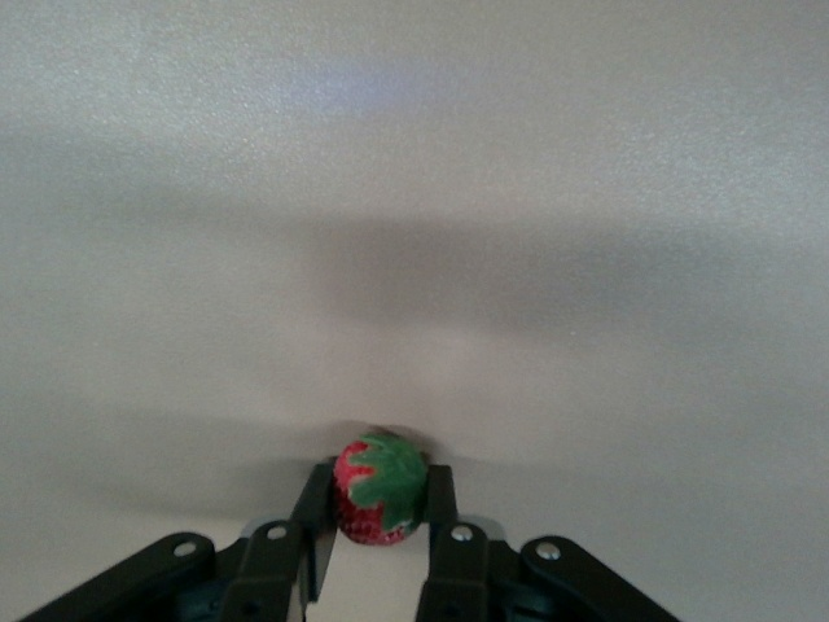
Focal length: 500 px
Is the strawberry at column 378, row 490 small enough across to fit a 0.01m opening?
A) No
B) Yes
A)
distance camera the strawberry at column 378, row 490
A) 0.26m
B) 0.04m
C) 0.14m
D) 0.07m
C)
